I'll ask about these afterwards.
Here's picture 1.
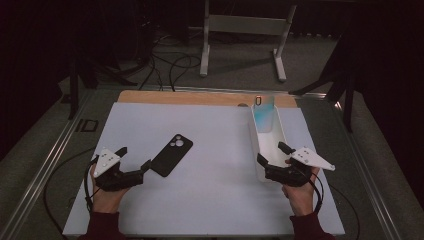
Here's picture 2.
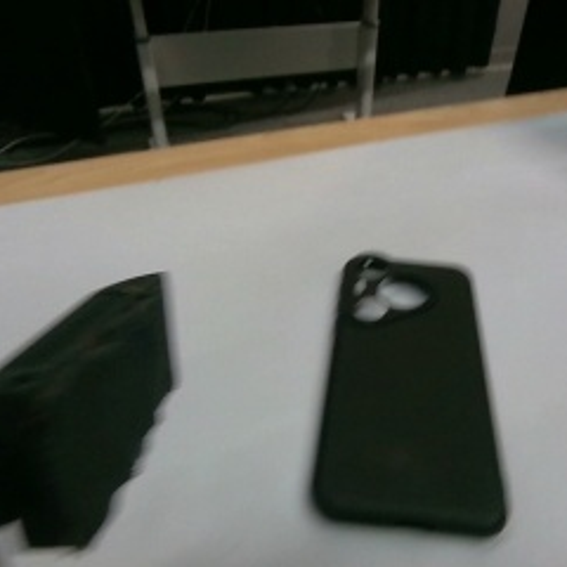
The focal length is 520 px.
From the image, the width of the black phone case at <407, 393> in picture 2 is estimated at 7.4 centimeters.
